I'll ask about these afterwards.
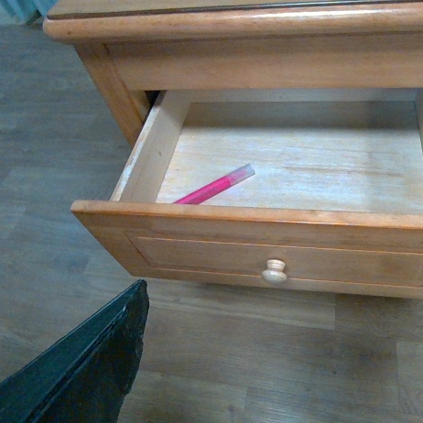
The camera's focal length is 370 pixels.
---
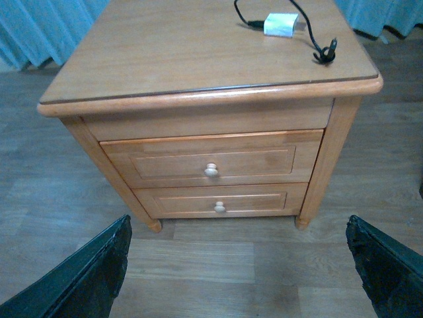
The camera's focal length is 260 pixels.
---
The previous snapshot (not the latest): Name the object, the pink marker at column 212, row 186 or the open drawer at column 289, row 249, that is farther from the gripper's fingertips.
pink marker
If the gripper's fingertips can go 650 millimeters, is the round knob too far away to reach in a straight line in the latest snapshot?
no
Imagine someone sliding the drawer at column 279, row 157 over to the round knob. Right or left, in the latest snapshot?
left
